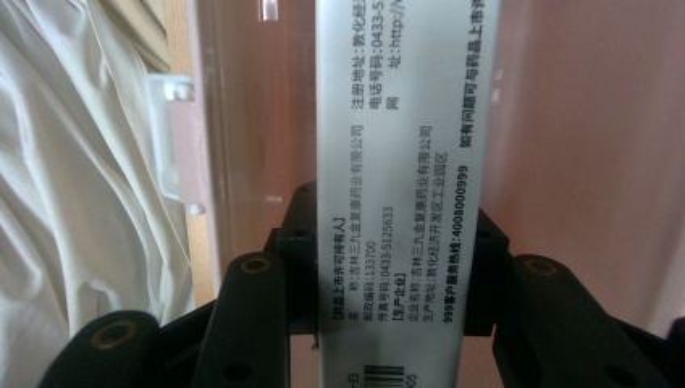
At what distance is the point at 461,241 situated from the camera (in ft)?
0.23

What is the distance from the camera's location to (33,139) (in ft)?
0.64

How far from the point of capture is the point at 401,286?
0.07 meters

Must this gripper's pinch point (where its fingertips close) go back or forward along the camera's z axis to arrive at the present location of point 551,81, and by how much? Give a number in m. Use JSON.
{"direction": "forward", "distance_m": 0.098}

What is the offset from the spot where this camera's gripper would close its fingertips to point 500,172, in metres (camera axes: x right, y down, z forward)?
(0.095, -0.021, 0.117)

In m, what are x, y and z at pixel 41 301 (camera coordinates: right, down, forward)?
(-0.185, 0.066, 0.214)

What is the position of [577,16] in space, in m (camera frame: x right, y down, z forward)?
(0.135, -0.101, 0.199)

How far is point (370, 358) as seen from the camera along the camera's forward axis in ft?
0.26

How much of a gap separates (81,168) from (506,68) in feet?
0.88

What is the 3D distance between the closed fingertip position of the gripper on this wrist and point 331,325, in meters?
0.04

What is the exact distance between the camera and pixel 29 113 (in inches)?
7.67

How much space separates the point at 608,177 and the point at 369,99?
237 millimetres

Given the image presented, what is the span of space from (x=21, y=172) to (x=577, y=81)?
329mm

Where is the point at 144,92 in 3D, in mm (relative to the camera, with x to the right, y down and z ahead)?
(-125, -64, 222)

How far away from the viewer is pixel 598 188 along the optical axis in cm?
23.1

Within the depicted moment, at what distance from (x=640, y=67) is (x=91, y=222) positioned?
0.35 m

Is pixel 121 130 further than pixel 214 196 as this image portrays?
Yes

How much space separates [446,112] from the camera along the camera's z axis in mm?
63

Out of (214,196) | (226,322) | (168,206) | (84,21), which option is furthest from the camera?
(168,206)

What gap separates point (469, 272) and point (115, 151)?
0.23 m

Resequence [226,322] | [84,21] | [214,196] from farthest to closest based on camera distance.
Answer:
[84,21] → [214,196] → [226,322]

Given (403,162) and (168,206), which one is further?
(168,206)

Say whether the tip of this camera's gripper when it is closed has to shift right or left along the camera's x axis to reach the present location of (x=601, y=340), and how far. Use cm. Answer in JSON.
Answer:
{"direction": "right", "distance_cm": 3.2}

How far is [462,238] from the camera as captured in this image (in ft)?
0.23

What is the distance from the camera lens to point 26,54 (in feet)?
0.66

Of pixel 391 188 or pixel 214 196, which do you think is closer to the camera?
pixel 391 188

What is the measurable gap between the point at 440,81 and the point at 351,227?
0.03 m
